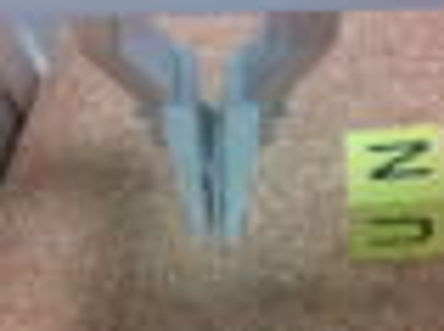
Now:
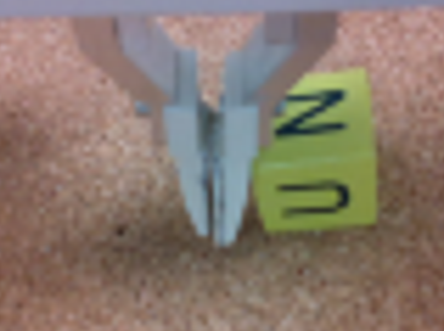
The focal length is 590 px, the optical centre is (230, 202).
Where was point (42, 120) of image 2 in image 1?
[145, 158]
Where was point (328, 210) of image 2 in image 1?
[413, 240]
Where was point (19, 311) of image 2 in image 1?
[142, 321]
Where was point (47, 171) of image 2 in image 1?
[154, 202]
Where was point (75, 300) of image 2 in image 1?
[190, 312]
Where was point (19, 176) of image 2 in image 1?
[130, 206]
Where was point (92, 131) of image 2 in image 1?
hidden
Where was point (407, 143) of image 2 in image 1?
out of view
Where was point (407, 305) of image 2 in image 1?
out of view
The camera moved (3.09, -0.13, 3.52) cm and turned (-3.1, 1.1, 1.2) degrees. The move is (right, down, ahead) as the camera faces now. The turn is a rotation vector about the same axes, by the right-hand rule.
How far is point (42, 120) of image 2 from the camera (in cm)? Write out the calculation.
Same point in image 1: (145, 158)
Lens distortion: small
Without the rotation = (145, 158) rotated by (3.1, -1.1, -1.2) degrees = (132, 127)
Shift in x = 132 - 42 = 90 px
Pixels from centre = 132 - 230 = -98 px
Depth = (focal length · move right - pixels from centre · move ahead) / shift = (590 · 3.09 - (-98) · 3.52) / 90 = (1823.1 - (-344.96)) / 90 = 2168.06 / 90 = 24.1 cm
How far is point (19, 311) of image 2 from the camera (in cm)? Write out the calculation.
Same point in image 1: (142, 321)
Lens distortion: small
Without the rotation = (142, 321) rotated by (3.1, -1.1, -1.2) degrees = (133, 290)
Shift in x = 133 - 19 = 114 px
Pixels from centre = 133 - 230 = -97 px
Depth = (focal length · move right - pixels from centre · move ahead) / shift = (590 · 3.09 - (-97) · 3.52) / 114 = (1823.1 - (-341.44)) / 114 = 2164.54 / 114 = 19.0 cm
